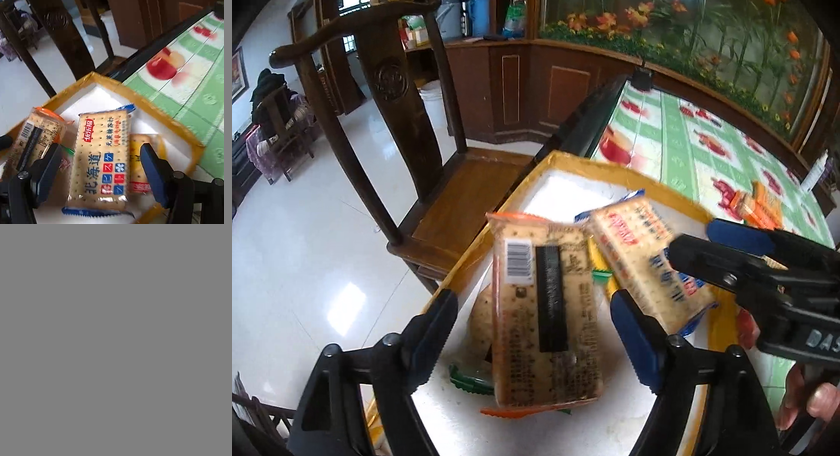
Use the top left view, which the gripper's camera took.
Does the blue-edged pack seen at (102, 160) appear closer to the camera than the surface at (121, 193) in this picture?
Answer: No.
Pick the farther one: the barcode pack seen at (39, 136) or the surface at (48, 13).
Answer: The surface at (48, 13).
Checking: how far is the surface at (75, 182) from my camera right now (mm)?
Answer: 127 millimeters.
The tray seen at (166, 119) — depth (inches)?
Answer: 5.8 inches.
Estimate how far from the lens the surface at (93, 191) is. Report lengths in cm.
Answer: 11.8 centimeters.
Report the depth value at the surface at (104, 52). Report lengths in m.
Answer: 1.721 meters.
